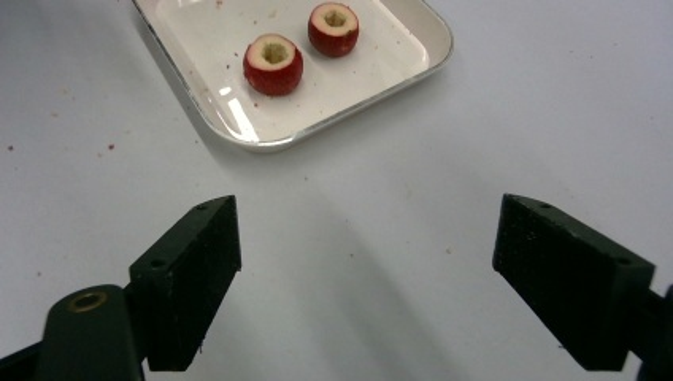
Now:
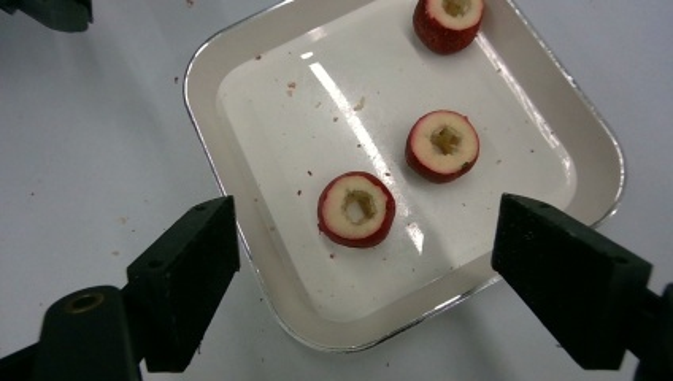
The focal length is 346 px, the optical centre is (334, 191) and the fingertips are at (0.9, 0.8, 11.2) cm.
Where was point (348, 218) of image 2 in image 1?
[267, 59]
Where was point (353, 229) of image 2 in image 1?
[271, 65]
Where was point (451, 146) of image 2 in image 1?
[339, 25]
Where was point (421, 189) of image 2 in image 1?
[322, 63]
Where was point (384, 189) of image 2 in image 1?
[293, 44]
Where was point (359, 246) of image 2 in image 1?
[277, 94]
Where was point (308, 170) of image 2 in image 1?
[235, 52]
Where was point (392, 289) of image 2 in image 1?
[306, 124]
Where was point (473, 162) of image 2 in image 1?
[356, 33]
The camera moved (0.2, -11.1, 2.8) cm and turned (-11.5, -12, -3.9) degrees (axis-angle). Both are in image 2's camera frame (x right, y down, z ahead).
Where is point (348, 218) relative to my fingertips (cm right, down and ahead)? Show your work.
Match in image 1: (267, 59)
Lens distortion: small
Corrected for the turn = (267, 59) rotated by (11.5, 12, 3.9) degrees = (350, -28)
Parallax in y = -28 − 218 = -246 px
Pixels from centre = -28 − 191 = -219 px
Depth = (focal length × move down − pixels from centre × move ahead) ÷ parallax = (346 × (-11.1) − (-219) × 2.8) ÷ (-246) = (-3840.6 − (-613.2)) ÷ (-246) = -3227.4 ÷ (-246) = 13.1 cm
Right of the camera = (x − centre x) × depth ÷ focal length = (348 − 334) × 13.1 ÷ 346 = 0.5 cm
Down from the camera = (y − centre y) × depth ÷ focal length = (218 − 191) × 13.1 ÷ 346 = 1.0 cm
From the fingertips = (right, down, depth) − fingertips = (0.5, 1.0, 13.1) − (0.9, 0.8, 11.2) = (-0.4, 0.2, 1.9) cm
If I closed now, would that point be between the fingertips? no
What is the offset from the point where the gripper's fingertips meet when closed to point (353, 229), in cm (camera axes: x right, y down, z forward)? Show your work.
Match in image 1: (271, 65)
Lens distortion: small
Corrected for the turn = (271, 65) rotated by (11.5, 12, 3.9) degrees = (354, -21)
Parallax in y = -21 − 229 = -250 px
Pixels from centre = -21 − 191 = -212 px
Depth = (focal length × move down − pixels from centre × move ahead) ÷ parallax = (346 × (-11.1) − (-212) × 2.8) ÷ (-250) = (-3840.6 − (-593.6)) ÷ (-250) = -3247 ÷ (-250) = 13.0 cm
Right of the camera = (x − centre x) × depth ÷ focal length = (353 − 334) × 13.0 ÷ 346 = 0.7 cm
Down from the camera = (y − centre y) × depth ÷ focal length = (229 − 191) × 13.0 ÷ 346 = 1.4 cm
From the fingertips = (right, down, depth) − fingertips = (0.7, 1.4, 13.0) − (0.9, 0.8, 11.2) = (-0.2, 0.6, 1.8) cm
If I closed now, would that point be between the fingertips? no
